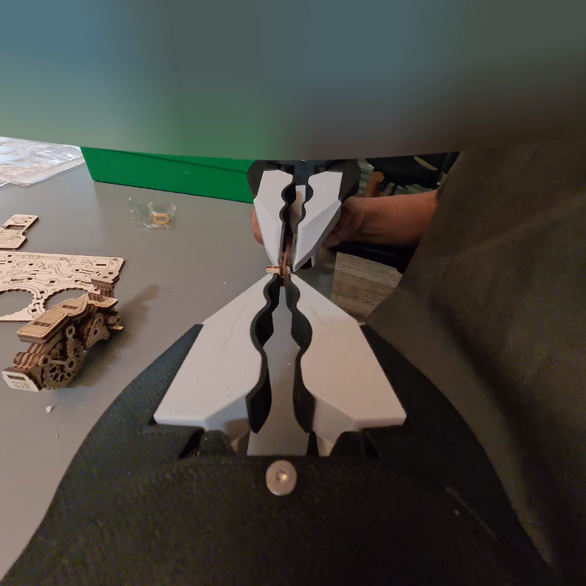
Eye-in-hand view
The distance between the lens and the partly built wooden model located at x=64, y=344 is 0.16 metres.
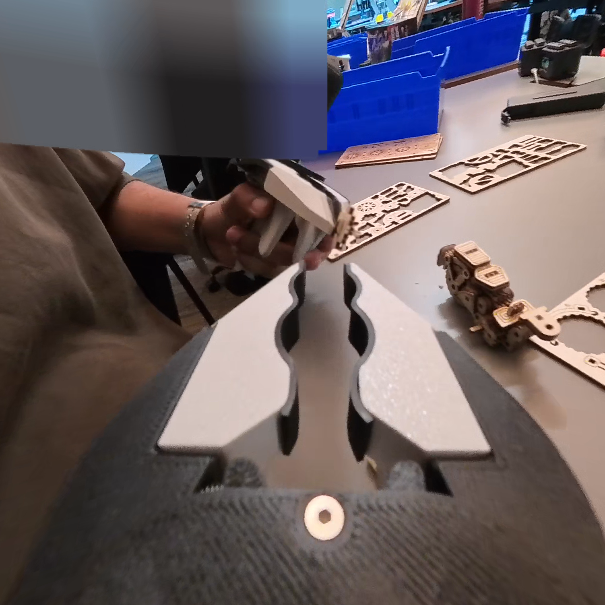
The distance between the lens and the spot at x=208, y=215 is 0.31 metres.
